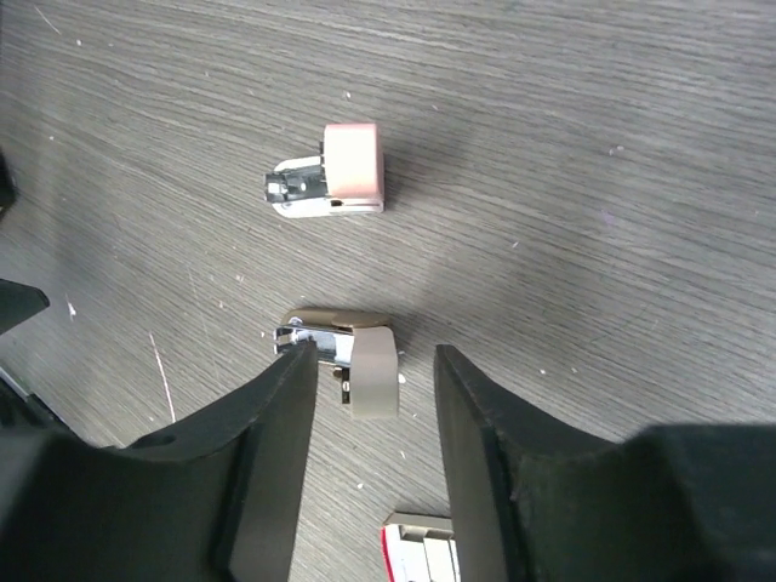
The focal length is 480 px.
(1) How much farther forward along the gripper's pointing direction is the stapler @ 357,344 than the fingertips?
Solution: About 11 millimetres
